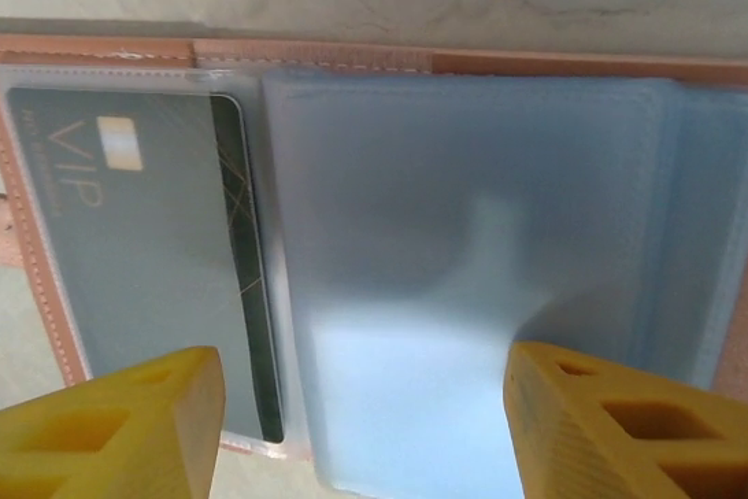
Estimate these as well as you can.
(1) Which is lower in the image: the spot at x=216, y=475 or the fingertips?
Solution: The spot at x=216, y=475.
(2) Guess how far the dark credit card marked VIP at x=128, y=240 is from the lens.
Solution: Approx. 4.6 in.
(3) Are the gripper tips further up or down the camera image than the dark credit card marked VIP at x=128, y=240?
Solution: Down.
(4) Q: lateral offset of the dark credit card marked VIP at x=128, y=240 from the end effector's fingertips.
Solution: 2.0 in to the left.
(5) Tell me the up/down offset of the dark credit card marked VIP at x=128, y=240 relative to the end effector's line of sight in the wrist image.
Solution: 0.3 in up.
